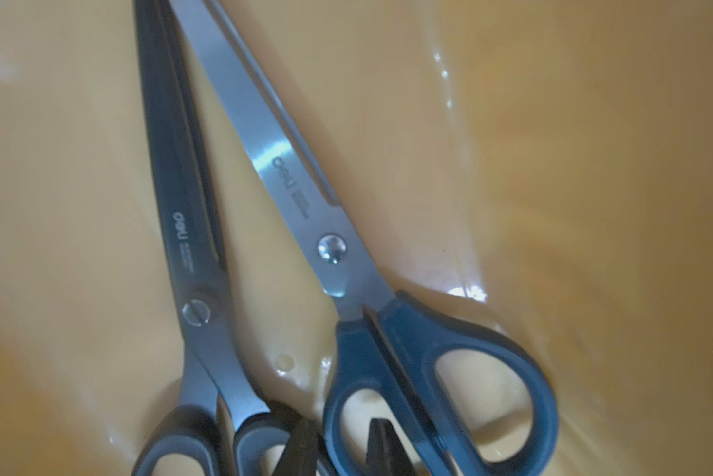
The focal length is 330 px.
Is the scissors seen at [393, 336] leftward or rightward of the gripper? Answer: Going by the photo, right.
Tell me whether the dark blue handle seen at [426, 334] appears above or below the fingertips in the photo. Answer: In the photo, the dark blue handle seen at [426, 334] is above the fingertips.
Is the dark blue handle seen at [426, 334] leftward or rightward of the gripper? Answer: Going by the photo, right.
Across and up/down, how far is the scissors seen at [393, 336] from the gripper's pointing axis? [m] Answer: The sideways and vertical offset from the gripper's axis to the scissors seen at [393, 336] is 0.013 m to the right and 0.023 m up.
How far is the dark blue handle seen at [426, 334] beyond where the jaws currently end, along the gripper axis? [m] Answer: Looks like 0.009 m.
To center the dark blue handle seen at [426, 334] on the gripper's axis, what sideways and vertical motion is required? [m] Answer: The gripper should go 0.022 m to the right and 0.024 m up.
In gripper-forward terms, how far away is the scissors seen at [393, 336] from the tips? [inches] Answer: The scissors seen at [393, 336] is 0.4 in ahead.
